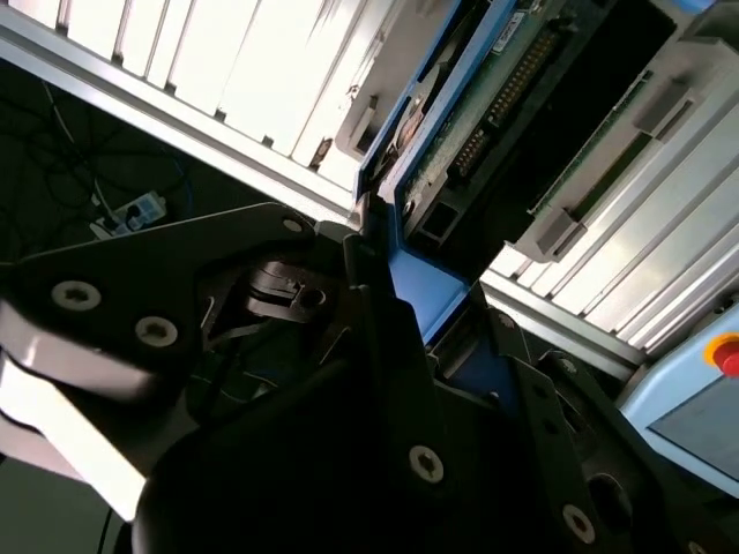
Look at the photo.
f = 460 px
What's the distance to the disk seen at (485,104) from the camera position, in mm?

118 millimetres

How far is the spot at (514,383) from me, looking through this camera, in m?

0.097 metres

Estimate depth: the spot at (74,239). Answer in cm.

131.6 centimetres

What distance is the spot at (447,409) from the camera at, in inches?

3.4 inches

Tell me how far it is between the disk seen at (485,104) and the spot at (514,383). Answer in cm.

7.1 centimetres

